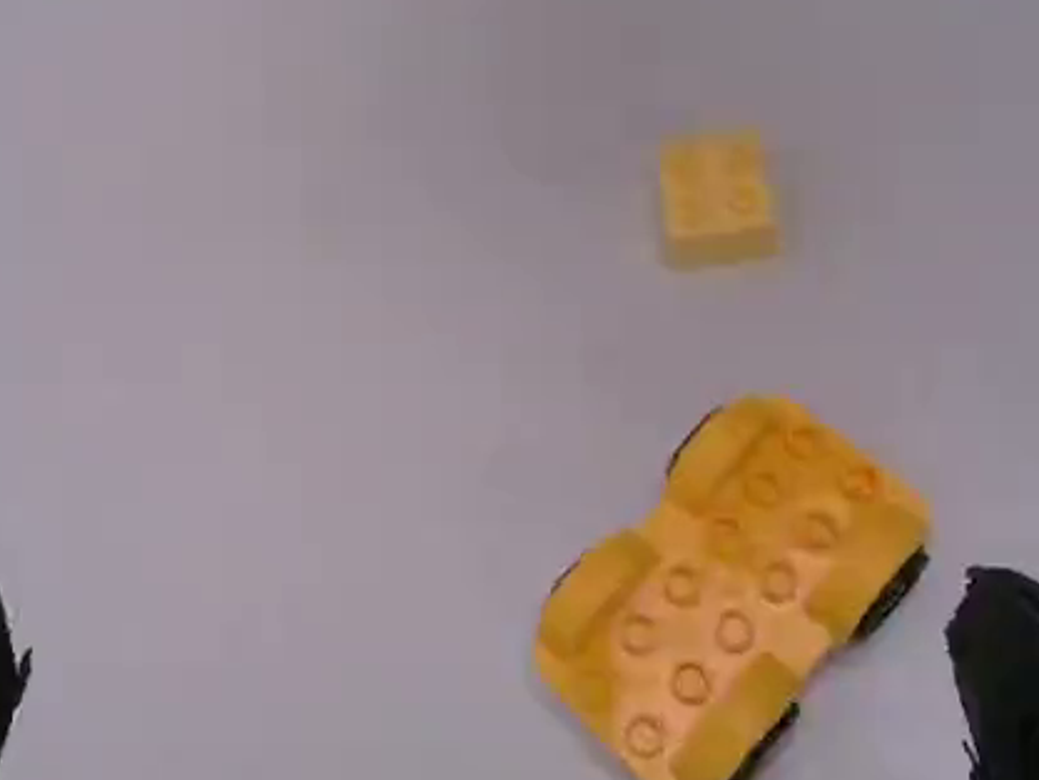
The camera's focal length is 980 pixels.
For the yellow lego block at 686,636, the width is 0.050 m.
The true length of the yellow lego block at 686,636, not its pixel size, is 0.093 m.
The yellow lego block at 686,636 has a depth from the camera of 0.223 m.
